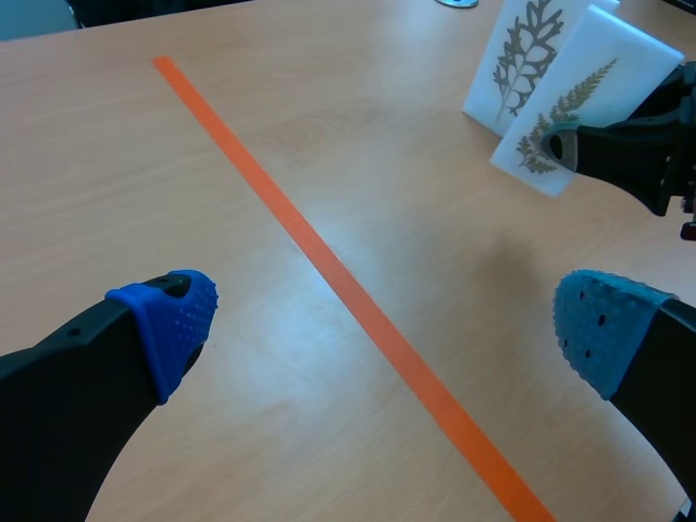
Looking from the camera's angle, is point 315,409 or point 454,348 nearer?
point 315,409

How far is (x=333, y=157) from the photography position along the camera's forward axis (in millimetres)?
377

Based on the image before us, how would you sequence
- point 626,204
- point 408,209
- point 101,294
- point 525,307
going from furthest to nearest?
point 626,204
point 408,209
point 525,307
point 101,294

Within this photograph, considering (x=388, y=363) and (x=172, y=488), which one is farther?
(x=388, y=363)

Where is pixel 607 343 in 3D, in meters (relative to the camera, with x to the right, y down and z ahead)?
(0.056, 0.016, 0.093)

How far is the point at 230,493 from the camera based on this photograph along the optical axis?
226mm

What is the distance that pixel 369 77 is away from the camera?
0.448 metres

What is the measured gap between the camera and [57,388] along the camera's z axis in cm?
6.6

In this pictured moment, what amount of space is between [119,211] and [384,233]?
0.202 m

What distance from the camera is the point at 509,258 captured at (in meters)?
0.336

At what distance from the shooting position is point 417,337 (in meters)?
0.290

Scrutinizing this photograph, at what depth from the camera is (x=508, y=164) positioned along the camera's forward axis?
303 mm

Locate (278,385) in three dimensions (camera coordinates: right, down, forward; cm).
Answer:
(-4.4, 7.1, 26.2)

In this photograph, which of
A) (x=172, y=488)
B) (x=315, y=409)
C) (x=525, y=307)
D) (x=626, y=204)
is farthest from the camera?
(x=626, y=204)

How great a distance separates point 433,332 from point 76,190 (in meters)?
0.290

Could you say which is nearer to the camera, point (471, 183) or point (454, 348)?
point (454, 348)

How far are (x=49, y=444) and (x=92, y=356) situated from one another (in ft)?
0.048

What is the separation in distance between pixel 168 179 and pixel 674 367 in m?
0.348

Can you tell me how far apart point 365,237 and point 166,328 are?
0.814 feet

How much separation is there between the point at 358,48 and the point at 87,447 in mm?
495

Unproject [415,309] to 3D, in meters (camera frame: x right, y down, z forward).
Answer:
(0.045, 0.028, 0.302)

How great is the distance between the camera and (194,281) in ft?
0.333

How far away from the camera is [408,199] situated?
0.358m
